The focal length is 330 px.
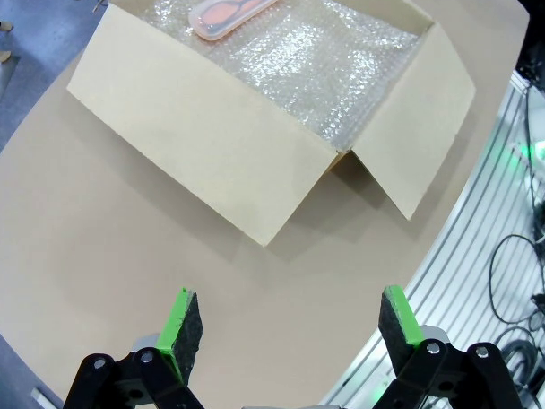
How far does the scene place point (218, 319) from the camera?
0.377 meters

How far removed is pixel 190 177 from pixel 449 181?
35.8 cm

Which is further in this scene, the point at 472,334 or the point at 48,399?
the point at 48,399

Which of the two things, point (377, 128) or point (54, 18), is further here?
point (54, 18)

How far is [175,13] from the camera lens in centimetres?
41.2

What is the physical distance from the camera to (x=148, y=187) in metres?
0.393

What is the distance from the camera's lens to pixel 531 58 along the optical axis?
1.331 metres

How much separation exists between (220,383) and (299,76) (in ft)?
1.350

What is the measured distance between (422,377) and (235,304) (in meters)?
0.323

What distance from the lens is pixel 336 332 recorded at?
0.385m

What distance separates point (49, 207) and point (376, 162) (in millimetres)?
421

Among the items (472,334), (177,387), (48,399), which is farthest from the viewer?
(48,399)

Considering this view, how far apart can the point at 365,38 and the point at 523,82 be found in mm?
590

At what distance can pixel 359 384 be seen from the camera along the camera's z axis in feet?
1.672

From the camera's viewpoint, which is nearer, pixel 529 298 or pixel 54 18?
pixel 529 298

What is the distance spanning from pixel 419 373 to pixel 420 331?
0.068 ft

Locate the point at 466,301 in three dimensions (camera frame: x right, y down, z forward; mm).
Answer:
(385, 193, 547)

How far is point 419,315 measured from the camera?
0.535 metres

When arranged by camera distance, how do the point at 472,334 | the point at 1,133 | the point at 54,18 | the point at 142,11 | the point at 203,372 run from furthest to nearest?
the point at 54,18, the point at 1,133, the point at 472,334, the point at 142,11, the point at 203,372

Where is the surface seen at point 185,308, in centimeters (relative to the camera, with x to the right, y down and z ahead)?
(-3.4, 4.1, 11.9)

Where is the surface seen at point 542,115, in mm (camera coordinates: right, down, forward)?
(677, -226, 590)

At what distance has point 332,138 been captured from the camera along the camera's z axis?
1.296 ft

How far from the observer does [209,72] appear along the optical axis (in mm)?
317
